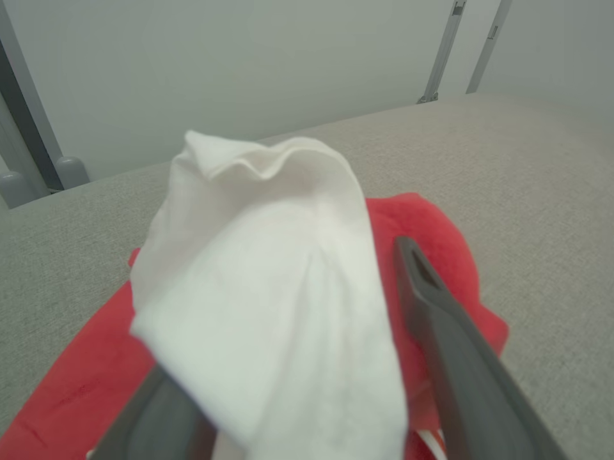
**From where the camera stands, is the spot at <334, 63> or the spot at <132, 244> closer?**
the spot at <132, 244>

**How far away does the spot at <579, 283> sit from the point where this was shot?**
approximately 22.1 centimeters

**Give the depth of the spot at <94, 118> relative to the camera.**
approximately 52.7 centimeters

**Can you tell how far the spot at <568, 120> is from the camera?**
approximately 49.5 centimeters

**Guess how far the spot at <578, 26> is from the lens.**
approximately 67.5 centimeters

